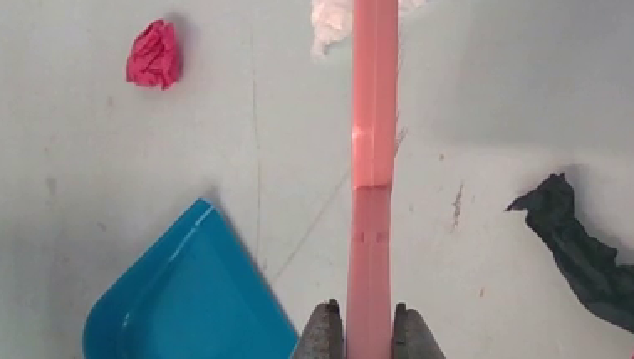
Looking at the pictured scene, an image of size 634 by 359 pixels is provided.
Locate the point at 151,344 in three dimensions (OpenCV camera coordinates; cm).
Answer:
(-9.3, 9.5, 41.5)

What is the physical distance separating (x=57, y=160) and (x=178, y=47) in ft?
0.390

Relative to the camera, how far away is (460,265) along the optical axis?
0.322m

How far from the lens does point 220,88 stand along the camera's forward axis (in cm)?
41.5

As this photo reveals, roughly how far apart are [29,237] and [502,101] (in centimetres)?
32.7

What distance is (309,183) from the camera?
37.4cm

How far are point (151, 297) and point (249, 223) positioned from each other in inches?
3.14

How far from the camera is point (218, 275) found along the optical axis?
1.299 ft

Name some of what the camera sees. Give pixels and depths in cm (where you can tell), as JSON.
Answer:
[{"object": "pink brush", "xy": [374, 54], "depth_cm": 15.8}, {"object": "white scrap", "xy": [342, 4]}]

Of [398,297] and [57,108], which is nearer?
[398,297]

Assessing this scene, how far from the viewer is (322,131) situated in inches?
14.70

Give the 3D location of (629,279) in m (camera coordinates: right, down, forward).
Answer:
(0.122, 0.039, 0.270)

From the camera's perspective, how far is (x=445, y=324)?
322 millimetres

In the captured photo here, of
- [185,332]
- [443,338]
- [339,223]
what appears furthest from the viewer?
[185,332]

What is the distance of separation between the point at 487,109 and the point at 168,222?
197 millimetres

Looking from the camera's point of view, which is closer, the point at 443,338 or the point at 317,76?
the point at 443,338

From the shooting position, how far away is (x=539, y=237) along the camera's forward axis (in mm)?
304

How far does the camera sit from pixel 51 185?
0.483 meters
